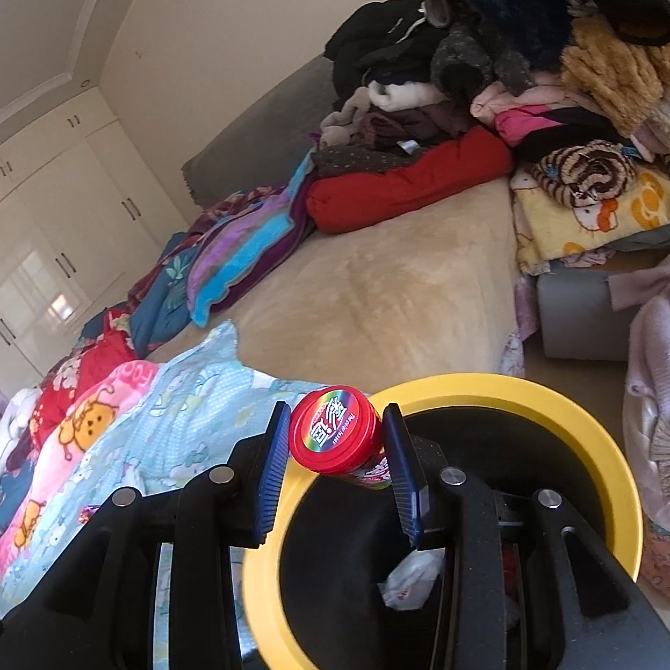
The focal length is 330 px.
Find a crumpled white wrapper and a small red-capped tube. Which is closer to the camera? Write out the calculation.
Crumpled white wrapper: at (410, 578), depth ≈ 30.1 cm
Small red-capped tube: at (335, 436), depth ≈ 11.2 cm
Depths: 11.2 < 30.1
Closer to the camera: small red-capped tube
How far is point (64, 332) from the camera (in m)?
2.096
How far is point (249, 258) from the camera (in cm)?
81.3
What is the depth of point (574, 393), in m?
0.568
